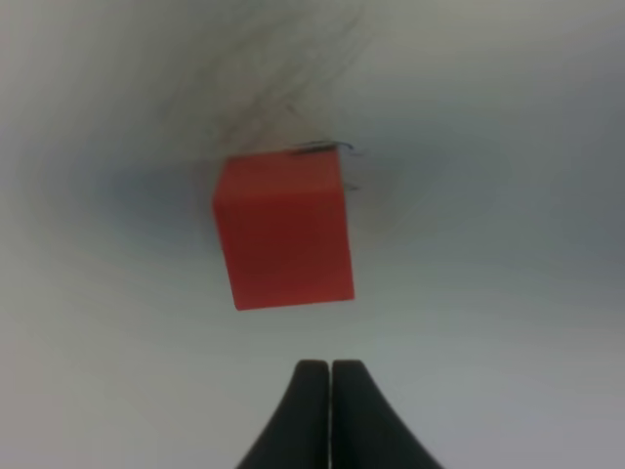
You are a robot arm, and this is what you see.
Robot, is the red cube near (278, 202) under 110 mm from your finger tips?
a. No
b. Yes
b.
